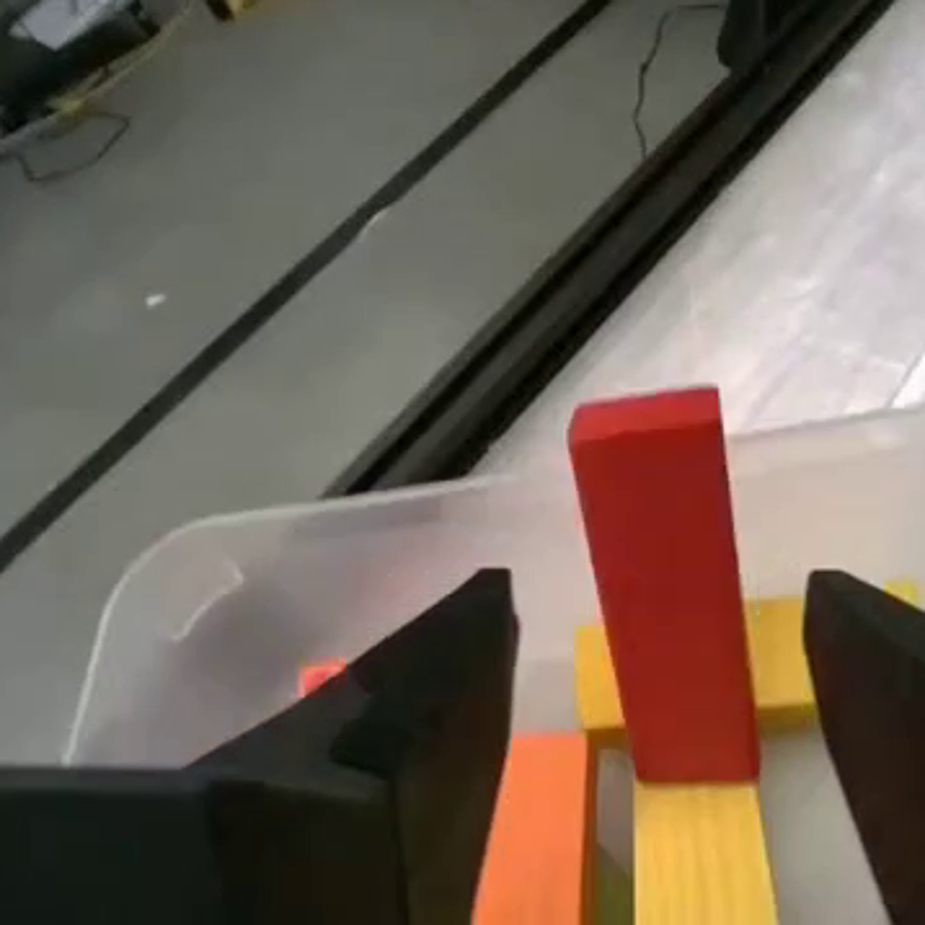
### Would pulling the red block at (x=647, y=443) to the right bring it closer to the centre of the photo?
no

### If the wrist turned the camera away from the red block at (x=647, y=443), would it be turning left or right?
left

